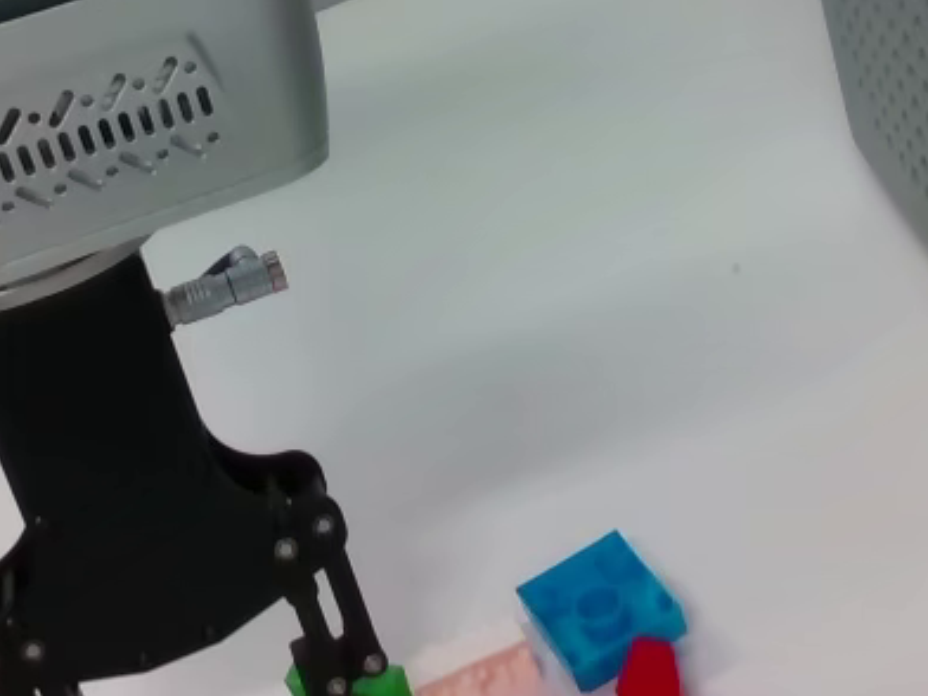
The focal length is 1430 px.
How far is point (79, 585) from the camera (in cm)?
29.3
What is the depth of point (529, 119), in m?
0.594
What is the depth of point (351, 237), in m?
0.565
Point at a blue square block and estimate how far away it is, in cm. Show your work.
Pixel: (600, 597)
Edge pixels: (549, 643), (656, 577)
Size in pixels = √((656 - 549)² + (643 - 577)²) = 126 px
Real size ≈ 3.2 cm
Depth = focal length × real size / size in pixels = 1430 × 3.2 / 126 = 36.3 cm
